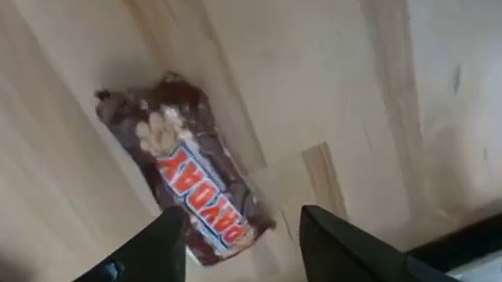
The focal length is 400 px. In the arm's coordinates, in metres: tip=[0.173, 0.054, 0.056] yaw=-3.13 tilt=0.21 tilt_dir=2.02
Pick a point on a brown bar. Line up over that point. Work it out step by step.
Brown bar: pixel (191, 182)
Spot straight below the gripper: (228, 122)
Offset right in the image ≈ -0.016 m
Offset up in the image ≈ -0.013 m
Image right, in the arm's axes = (cos(yaw), sin(yaw)) = (cos(-3.13), sin(-3.13)) = (-1.000, -0.012)
Image up, in the arm's axes = (-sin(yaw), cos(yaw)) = (0.012, -1.000)
Move = offset right * image right + offset up * image up = -0.016 * (-1.000, -0.012) + (-0.013) * (0.012, -1.000) = (0.016, 0.013) m
New position = tip + move = (0.173, 0.054) + (0.016, 0.013) = (0.189, 0.067) m
Distance to move = sqrt(0.016^2 + 0.013^2) = 0.021 m
Lined up already (within 0.02 m)? 0.021 >= 0.02, so no
